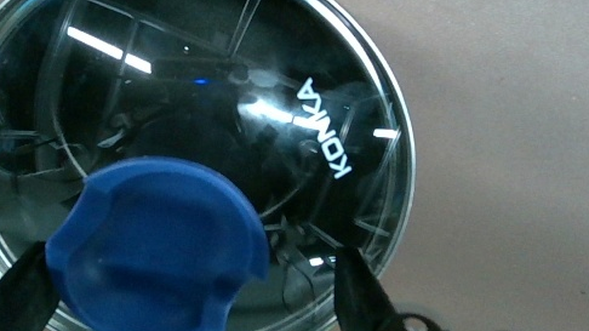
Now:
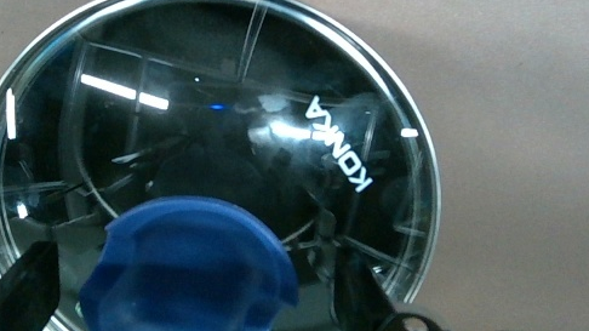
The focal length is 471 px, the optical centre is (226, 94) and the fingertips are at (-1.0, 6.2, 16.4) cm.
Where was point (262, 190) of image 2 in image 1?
[242, 165]
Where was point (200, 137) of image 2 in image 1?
[188, 103]
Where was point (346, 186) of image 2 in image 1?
[319, 174]
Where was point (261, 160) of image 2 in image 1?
[246, 134]
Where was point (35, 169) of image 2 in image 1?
[9, 116]
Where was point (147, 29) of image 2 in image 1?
out of view
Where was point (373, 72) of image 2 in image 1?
[368, 63]
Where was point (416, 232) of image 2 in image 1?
[379, 228]
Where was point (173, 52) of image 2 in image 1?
[166, 17]
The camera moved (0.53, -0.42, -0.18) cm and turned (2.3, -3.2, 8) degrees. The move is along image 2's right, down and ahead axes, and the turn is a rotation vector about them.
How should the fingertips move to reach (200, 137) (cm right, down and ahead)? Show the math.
Match in image 1: (188, 103)
Lens distortion: small, but there's too little parallax to triangulate reliably
Estimated depth ≈ 21.0 cm
Right of the camera = (x − centre x) × depth ÷ focal length = (200 − 226) × 21.0 ÷ 471 = -1.2 cm
Down from the camera = (y − centre y) × depth ÷ focal length = (137 − 94) × 21.0 ÷ 471 = 1.9 cm
From the fingertips = (right, down, depth) − fingertips = (-1.2, 1.9, 21.0) − (-1.0, 6.2, 16.4) = (-0.2, -4.3, 4.6) cm
Would closing now pinch that exact spot? no
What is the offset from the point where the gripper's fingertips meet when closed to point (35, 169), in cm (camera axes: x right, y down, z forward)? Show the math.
Match in image 1: (9, 116)
Lens distortion: small
With the camera's turn undone = (9, 116) rotated by (-2.3, 3.2, -8) degrees = (46, 162)
Disparity in x = 46 − 35 = 11 px
Pixels from centre = 46 − 226 = -180 px
Depth = (focal length × move right − pixels from centre × move ahead) ÷ disparity = (471 × 0.53 − (-180) × (-0.18)) ÷ 11 = (249.63 − 32.4) ÷ 11 = 217.23 ÷ 11 = 19.7 cm
Right of the camera = (x − centre x) × depth ÷ focal length = (35 − 226) × 19.7 ÷ 471 = -8.0 cm
Down from the camera = (y − centre y) × depth ÷ focal length = (169 − 94) × 19.7 ÷ 471 = 3.1 cm
From the fingertips = (right, down, depth) − fingertips = (-8.0, 3.1, 19.7) − (-1.0, 6.2, 16.4) = (-7.0, -3.1, 3.3) cm
Would closing now pinch that exact spot? no
